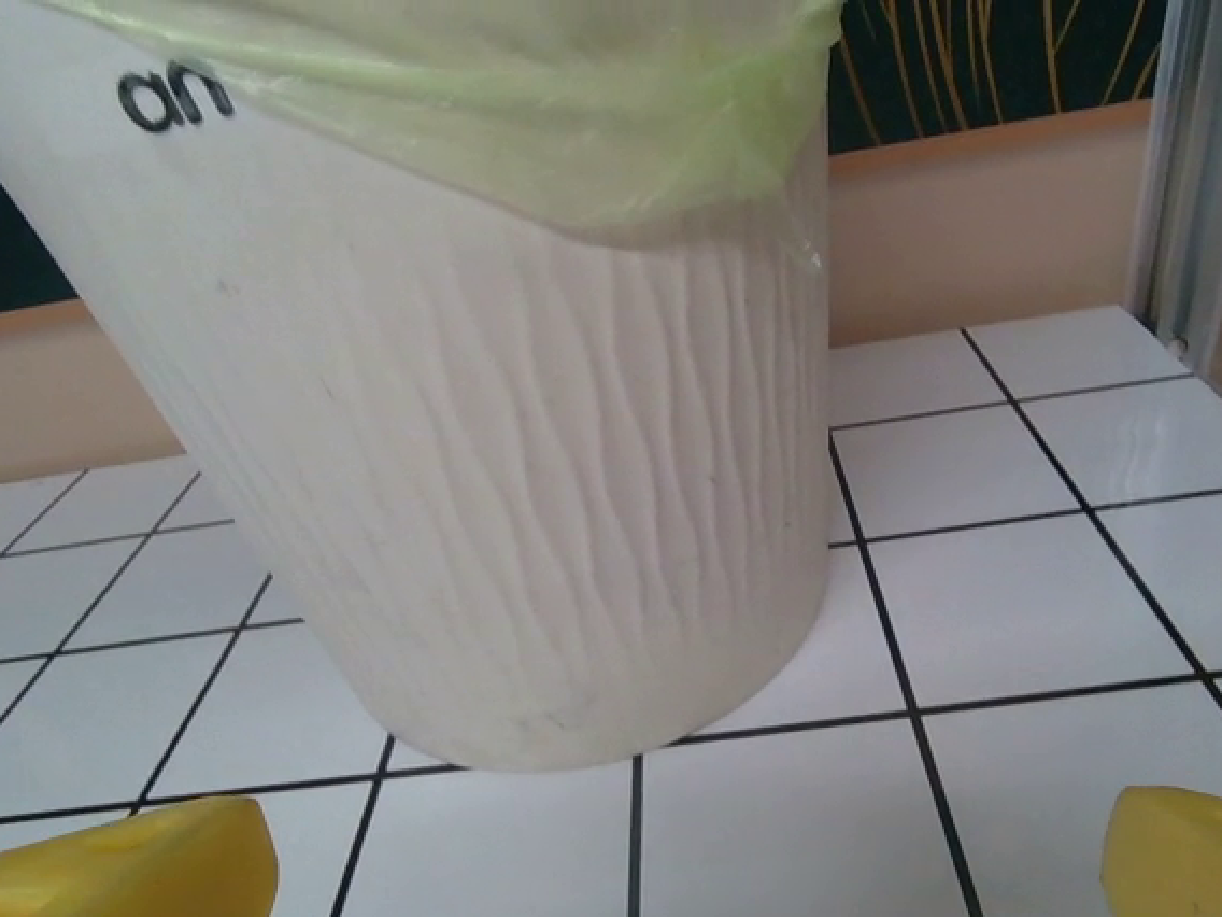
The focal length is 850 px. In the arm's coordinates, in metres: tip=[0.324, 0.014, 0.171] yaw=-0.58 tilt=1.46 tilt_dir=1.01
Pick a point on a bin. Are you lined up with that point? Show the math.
Bin: pixel (519, 474)
Spot straight below the gripper: below the image
Gap right in the image: about -0.047 m
Gap up in the image: about 0.133 m
Image right, in the arm's axes = (cos(yaw), sin(yaw)) = (cos(-0.58), sin(-0.58)) = (0.836, -0.548)
Image up, in the arm's axes = (-sin(yaw), cos(yaw)) = (0.548, 0.836)
Move = gap right * image right + gap up * image up = -0.047 * (0.836, -0.548) + 0.133 * (0.548, 0.836) = (0.034, 0.137) m
New position = tip + move = (0.324, 0.014) + (0.034, 0.137) = (0.358, 0.151) m
Length of the move = sqrt(0.034^2 + 0.137^2) = 0.141 m
Lined up (within 0.02 m)? 0.141 >= 0.02, so no
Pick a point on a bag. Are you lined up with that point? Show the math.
Bag: pixel (627, 106)
Spot straight below the gripper: below the image
Gap right in the image: about 0.000 m
Gap up in the image: about 0.126 m
Image right, in the arm's axes = (cos(yaw), sin(yaw)) = (cos(-0.58), sin(-0.58)) = (0.836, -0.548)
Image up, in the arm's axes = (-sin(yaw), cos(yaw)) = (0.548, 0.836)
Move = gap right * image right + gap up * image up = 0.000 * (0.836, -0.548) + 0.126 * (0.548, 0.836) = (0.069, 0.105) m
New position = tip + move = (0.324, 0.014) + (0.069, 0.105) = (0.393, 0.119) m
Length of the move = sqrt(0.069^2 + 0.105^2) = 0.126 m
Lined up (within 0.02 m)? 0.126 >= 0.02, so no
